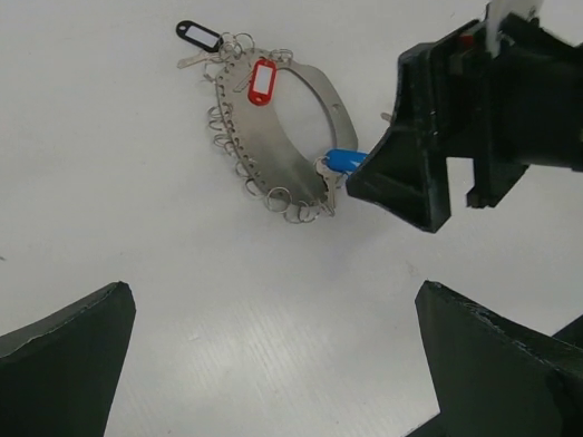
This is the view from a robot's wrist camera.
Is the hand placed to the left of the black tag at (192, 32)? Answer yes or no.
no
From the black tag at (192, 32) to the red tag at (264, 69): what is the 3D move in camera-relative left/right, up/down and forward/back? Report lengths in m. Roughly is fine.
right 0.07, then down 0.04, then back 0.00
